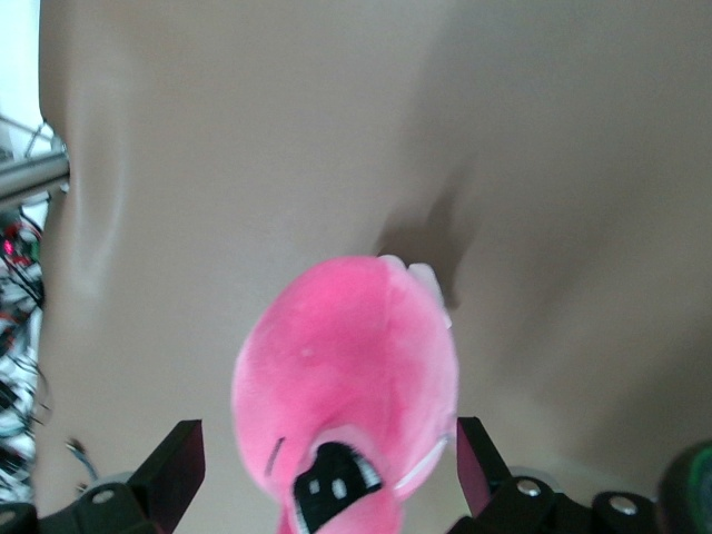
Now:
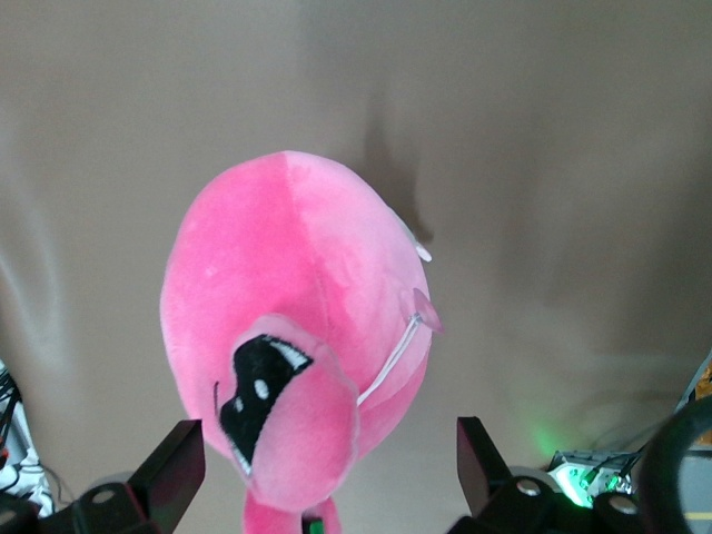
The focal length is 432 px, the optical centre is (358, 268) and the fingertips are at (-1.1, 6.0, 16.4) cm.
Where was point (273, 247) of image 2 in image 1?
[362, 355]
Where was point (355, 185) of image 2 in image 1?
[435, 312]
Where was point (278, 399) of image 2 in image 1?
[352, 505]
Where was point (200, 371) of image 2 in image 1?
[271, 422]
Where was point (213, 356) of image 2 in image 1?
[288, 418]
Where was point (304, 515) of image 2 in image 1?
out of view
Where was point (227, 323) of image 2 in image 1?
[308, 400]
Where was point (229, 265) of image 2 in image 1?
[324, 354]
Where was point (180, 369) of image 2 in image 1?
[250, 409]
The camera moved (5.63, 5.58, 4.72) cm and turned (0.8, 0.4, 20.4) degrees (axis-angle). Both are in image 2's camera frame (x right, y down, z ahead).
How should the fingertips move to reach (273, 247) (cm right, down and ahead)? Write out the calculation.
Match in image 1: (362, 355)
Lens distortion: small
Without the rotation = (362, 355) rotated by (-0.8, -0.4, -20.4) degrees = (390, 355)
Disparity in x = 390 - 273 = 117 px
Pixels from centre = 390 - 358 = 32 px
Depth = (focal length * move right - pixels from centre * move ahead) / disparity = (432 * 5.63 - 32 * 4.72) / 117 = (2432.16 - 151.04) / 117 = 2281.12 / 117 = 19.5 cm
Right of the camera = (x - centre x) * depth / focal length = (273 - 358) * 19.5 / 432 = -3.8 cm
Down from the camera = (y - centre y) * depth / focal length = (247 - 268) * 19.5 / 432 = -0.9 cm
Offset = (right, down, depth) - fingertips = (-3.8, -0.9, 19.5) - (-1.1, 6.0, 16.4) = (-2.7, -6.9, 3.1) cm
Would closing now pinch that exact spot? no
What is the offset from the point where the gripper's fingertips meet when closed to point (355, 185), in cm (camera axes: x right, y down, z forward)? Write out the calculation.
Match in image 1: (435, 312)
Lens distortion: small
Without the rotation = (435, 312) rotated by (-0.8, -0.4, -20.4) degrees = (444, 289)
Disparity in y = 289 - 185 = 104 px
Pixels from centre = 289 - 268 = 21 px
Depth = (focal length * move down - pixels from centre * move ahead) / disparity = (432 * 5.58 - 21 * 4.72) / 104 = (2410.56 - 99.12) / 104 = 2311.44 / 104 = 22.2 cm
Right of the camera = (x - centre x) * depth / focal length = (355 - 358) * 22.2 / 432 = -0.2 cm
Down from the camera = (y - centre y) * depth / focal length = (185 - 268) * 22.2 / 432 = -4.3 cm
Offset = (right, down, depth) - fingertips = (-0.2, -4.3, 22.2) - (-1.1, 6.0, 16.4) = (0.9, -10.3, 5.8) cm
Would closing now pinch that exact spot? no
